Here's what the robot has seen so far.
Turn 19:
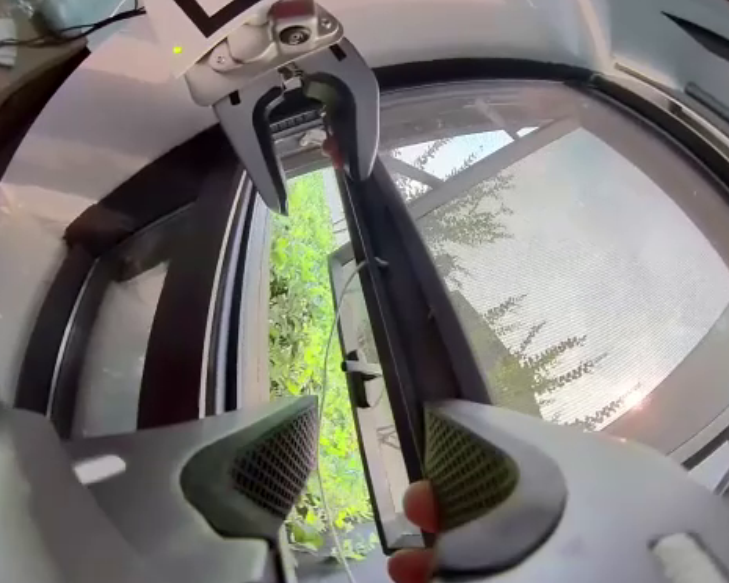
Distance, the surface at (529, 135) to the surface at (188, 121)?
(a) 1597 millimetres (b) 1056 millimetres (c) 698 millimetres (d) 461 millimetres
c
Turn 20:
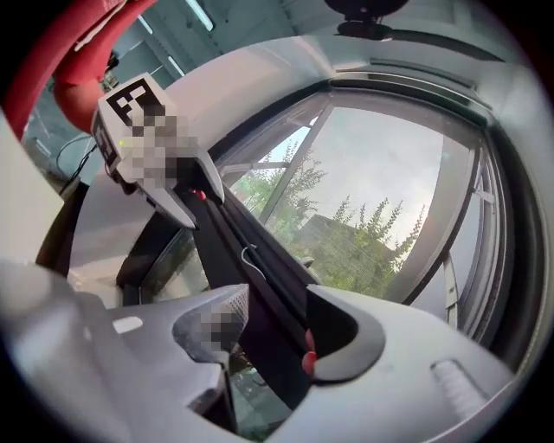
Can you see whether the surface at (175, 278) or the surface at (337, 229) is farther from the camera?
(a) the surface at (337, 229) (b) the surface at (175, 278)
b
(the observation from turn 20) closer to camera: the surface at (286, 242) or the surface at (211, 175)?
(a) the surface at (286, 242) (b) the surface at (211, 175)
b
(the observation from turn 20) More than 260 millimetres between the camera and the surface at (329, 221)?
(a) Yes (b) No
a
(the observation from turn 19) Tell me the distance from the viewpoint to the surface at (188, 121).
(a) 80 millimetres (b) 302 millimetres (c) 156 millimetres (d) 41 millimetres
b
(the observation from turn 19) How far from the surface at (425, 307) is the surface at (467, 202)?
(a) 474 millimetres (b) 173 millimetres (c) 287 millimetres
a
